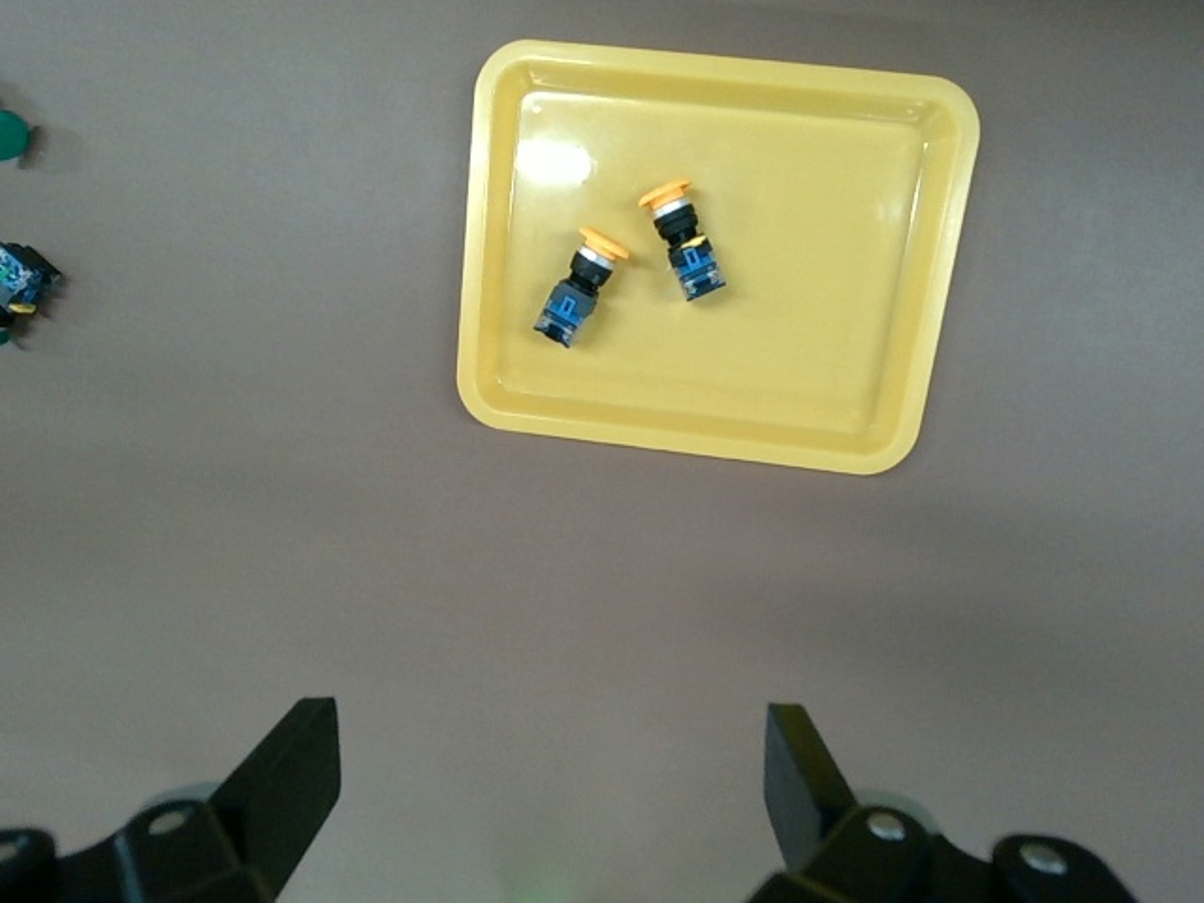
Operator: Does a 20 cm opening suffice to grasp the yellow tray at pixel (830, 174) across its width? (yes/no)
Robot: No.
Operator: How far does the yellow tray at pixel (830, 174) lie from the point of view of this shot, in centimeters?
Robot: It's about 50.6 cm away.
